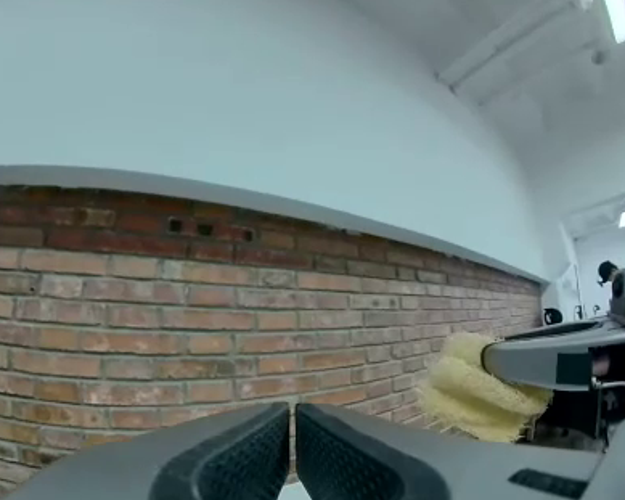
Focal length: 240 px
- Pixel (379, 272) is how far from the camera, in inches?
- That's 34 inches.
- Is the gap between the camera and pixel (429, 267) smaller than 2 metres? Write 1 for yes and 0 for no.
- 1
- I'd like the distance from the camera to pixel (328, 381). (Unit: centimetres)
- Around 64 centimetres.
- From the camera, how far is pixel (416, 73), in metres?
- It's roughly 1.35 metres from the lens.
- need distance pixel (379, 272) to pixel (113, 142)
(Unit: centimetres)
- Around 86 centimetres, point to point.
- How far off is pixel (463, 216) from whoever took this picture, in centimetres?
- Estimated at 107 centimetres.
